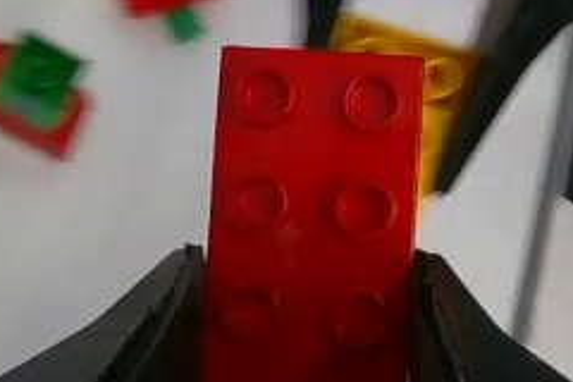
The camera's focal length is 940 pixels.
[request] In this wrist-camera image, is the red lego @ <316, 134> closer to the camera than the green lego @ <29, 87> or farther from it?
[reply] closer
[request] The green lego @ <29, 87> stays put; if you carried the red lego @ <316, 134> there, would you move it right or left across the image?
[reply] left
[request] Can you confirm whether the green lego @ <29, 87> is narrower than 1.8 centimeters?
[reply] Nope
